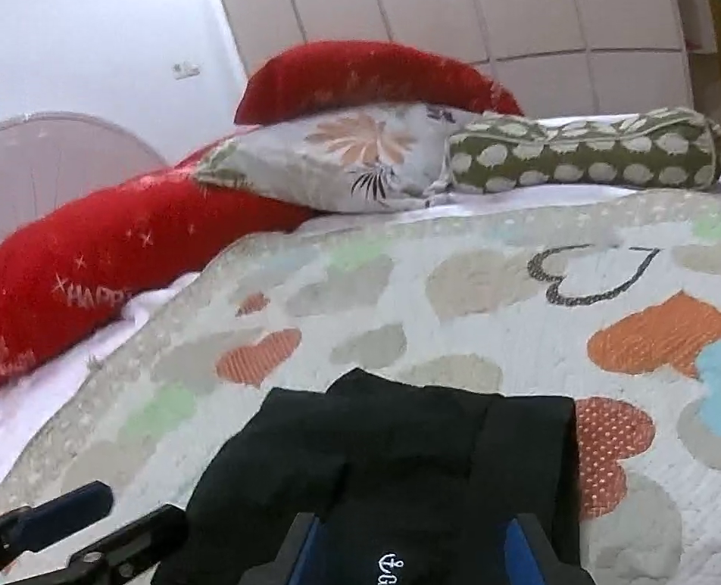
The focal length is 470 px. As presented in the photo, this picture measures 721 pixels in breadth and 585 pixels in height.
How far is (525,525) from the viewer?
0.324 ft

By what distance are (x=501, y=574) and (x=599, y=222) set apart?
452mm

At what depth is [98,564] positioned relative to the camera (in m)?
0.117

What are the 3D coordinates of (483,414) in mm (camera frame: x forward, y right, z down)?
(210, 58, 57)

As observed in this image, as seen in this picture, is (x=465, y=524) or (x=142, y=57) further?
(x=142, y=57)

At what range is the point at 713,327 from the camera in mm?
264

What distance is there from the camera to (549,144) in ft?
2.054

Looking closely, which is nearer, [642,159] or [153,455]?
[153,455]

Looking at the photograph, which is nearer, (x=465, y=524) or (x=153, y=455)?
(x=465, y=524)

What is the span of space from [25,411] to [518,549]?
2.554ft

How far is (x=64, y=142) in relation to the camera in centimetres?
150.0

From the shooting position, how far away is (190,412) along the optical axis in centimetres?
39.9

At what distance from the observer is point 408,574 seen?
154mm

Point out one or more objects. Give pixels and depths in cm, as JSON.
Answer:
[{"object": "pants", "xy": [405, 462], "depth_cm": 19.8}]

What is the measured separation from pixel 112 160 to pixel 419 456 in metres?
1.943

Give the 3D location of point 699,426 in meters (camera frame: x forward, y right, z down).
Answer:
(0.203, 0.189, 0.064)

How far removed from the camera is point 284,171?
781 mm

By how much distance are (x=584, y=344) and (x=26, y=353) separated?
92.1 cm
